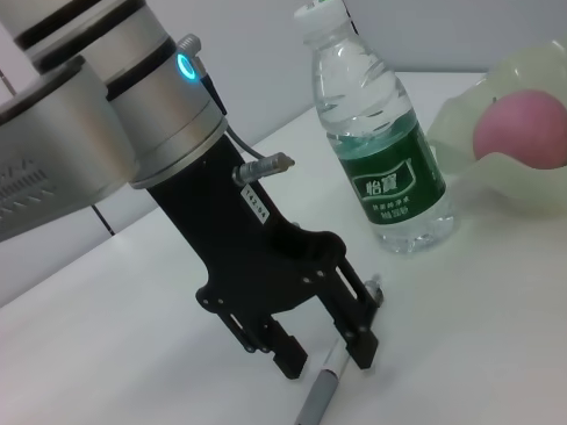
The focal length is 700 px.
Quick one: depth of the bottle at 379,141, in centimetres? Close to 44.9 centimetres.
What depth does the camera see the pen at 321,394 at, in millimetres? About 388 millimetres.
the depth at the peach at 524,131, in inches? 18.1 inches, roughly.
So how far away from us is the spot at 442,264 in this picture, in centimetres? About 45.9 centimetres.
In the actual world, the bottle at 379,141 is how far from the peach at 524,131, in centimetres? Best guess: 9.8 centimetres.
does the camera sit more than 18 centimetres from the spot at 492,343 yep
